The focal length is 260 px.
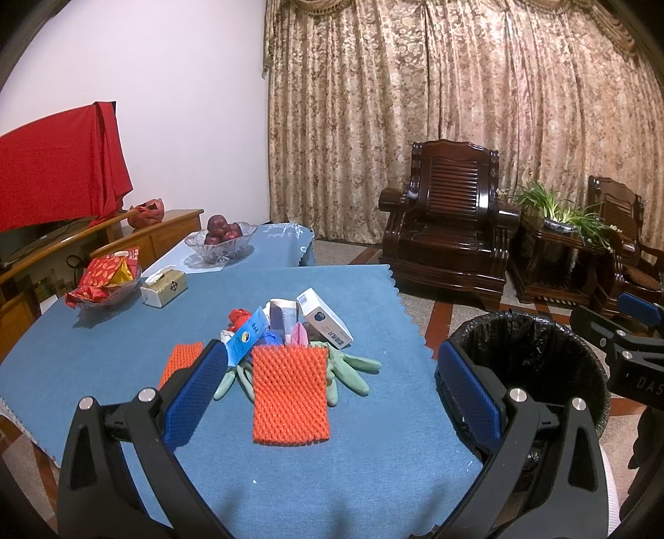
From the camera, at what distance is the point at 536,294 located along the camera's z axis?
4.207 feet

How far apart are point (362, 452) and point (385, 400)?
0.089 meters

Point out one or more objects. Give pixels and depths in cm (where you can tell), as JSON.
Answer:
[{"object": "tissue box", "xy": [164, 285], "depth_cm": 55.0}, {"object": "orange foam net", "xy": [290, 393]}, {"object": "blue tablecloth", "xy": [124, 331], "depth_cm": 44.4}, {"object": "white carton", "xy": [326, 319], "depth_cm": 38.4}, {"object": "table", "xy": [394, 428], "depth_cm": 27.4}]

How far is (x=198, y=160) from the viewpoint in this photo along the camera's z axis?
175.6 cm

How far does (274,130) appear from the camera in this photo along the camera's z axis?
2400 mm

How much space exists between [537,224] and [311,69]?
2.403m

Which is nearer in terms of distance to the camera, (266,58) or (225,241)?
(225,241)

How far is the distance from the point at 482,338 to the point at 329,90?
96.49 inches

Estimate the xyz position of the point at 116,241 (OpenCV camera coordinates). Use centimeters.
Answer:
(-114.7, -16.0, 97.5)

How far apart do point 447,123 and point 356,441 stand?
215.3 cm

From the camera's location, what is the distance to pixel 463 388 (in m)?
0.081

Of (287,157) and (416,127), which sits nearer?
(416,127)

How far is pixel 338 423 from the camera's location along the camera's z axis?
28.8 centimetres

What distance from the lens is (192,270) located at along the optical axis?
0.754 m

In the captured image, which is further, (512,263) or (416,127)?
(416,127)

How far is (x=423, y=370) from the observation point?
364mm

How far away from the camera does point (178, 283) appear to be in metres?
0.596

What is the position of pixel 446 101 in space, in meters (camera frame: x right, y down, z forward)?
(0.898, -1.370, 1.562)
